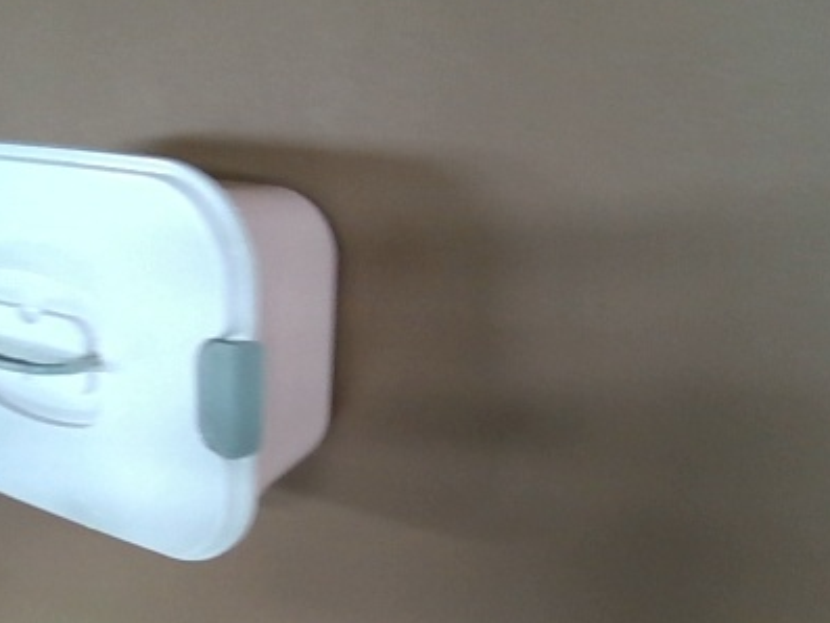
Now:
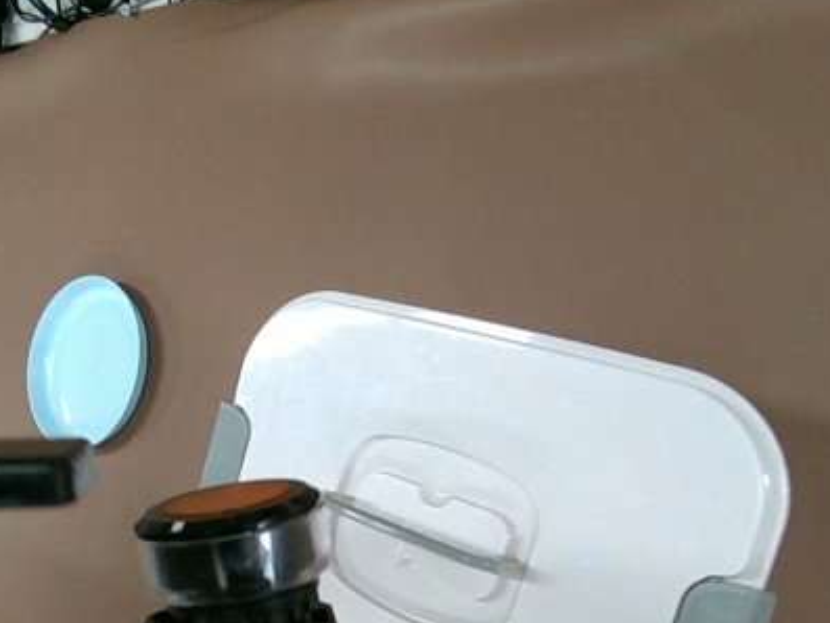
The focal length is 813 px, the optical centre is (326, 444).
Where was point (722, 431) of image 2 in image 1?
[185, 213]
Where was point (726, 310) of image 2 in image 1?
[280, 56]
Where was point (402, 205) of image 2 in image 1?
[5, 1]
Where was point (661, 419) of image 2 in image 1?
[145, 211]
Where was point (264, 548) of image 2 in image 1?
out of view
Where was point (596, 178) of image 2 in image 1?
out of view
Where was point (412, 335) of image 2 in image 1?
out of view
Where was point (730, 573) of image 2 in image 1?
[219, 335]
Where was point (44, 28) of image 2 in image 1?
out of view
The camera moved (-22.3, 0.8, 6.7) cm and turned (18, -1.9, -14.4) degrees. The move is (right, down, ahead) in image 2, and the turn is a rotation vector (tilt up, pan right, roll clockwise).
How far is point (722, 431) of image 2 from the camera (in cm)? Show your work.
In image 1: (185, 213)
Lens distortion: small
Without the rotation = (185, 213) rotated by (-18, 1.9, 14.4) degrees = (246, 449)
Parallax in x = 246 − 722 = -476 px
Pixels from centre = 246 − 326 = -80 px
Depth = (focal length × move right − pixels from centre × move ahead) / parallax = (813 × (-22.3) − (-80) × 6.7) / (-476) = (-18129.9 − (-536)) / (-476) = -17593.9 / (-476) = 37.0 cm
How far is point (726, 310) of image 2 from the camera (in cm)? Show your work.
In image 1: (280, 56)
Lens distortion: small
Without the rotation = (280, 56) rotated by (-18, 1.9, 14.4) degrees = (369, 338)
Parallax in x = 369 − 726 = -357 px
Pixels from centre = 369 − 326 = 43 px
Depth = (focal length × move right − pixels from centre × move ahead) / parallax = (813 × (-22.3) − 43 × 6.7) / (-357) = (-18129.9 − 288.1) / (-357) = -18418 / (-357) = 51.6 cm
